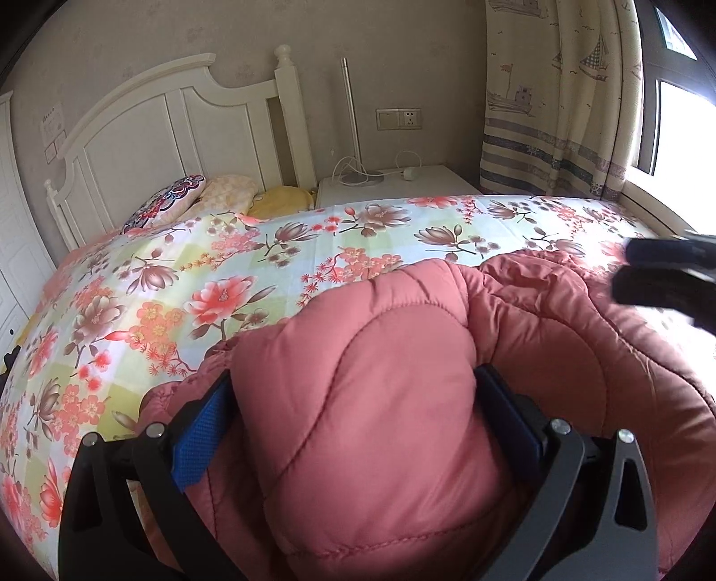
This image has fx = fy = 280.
[INFO] closer to viewer the white headboard at column 170, row 130 vs the striped curtain at column 554, row 112: The striped curtain
[INFO] 3D distance between the striped curtain at column 554, row 112 and the white headboard at column 170, row 130: 1300 mm
[INFO] distance from camera to the spot at column 408, row 329: 96 mm
[INFO] the white nightstand at column 394, row 184–the flowered bed at column 224, row 277 distance: 702 mm
[INFO] Distance (the spot at column 408, row 329, the spot at column 308, row 67): 1036 mm
[INFO] the flowered bed at column 224, row 277 or the puffy pink quilted jacket at column 402, row 393 farther away: The flowered bed
[INFO] straight-line distance the puffy pink quilted jacket at column 402, row 393 to the spot at column 313, row 89: 1042 mm
